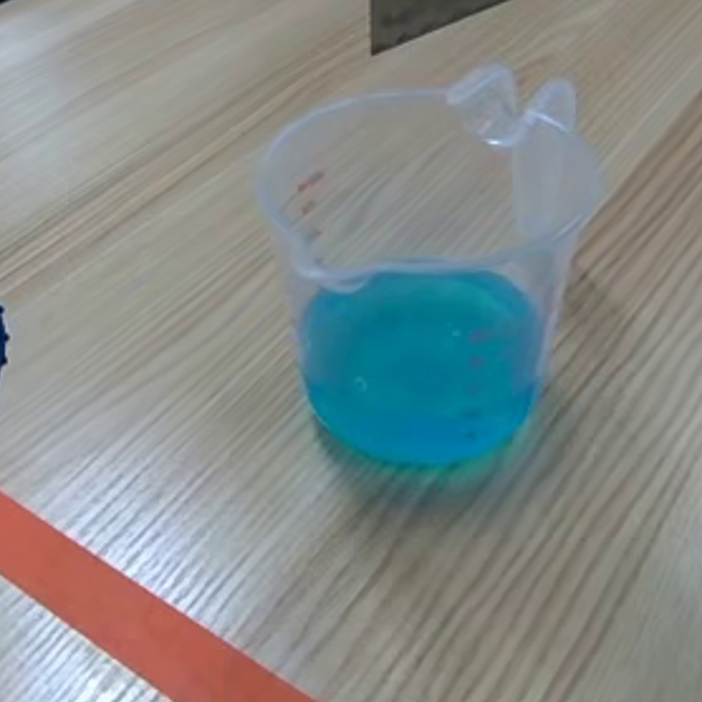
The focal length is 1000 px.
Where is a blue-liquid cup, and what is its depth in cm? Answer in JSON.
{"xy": [430, 210], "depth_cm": 32.6}
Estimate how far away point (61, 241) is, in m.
0.404
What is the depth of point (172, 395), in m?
0.330
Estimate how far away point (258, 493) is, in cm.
29.6
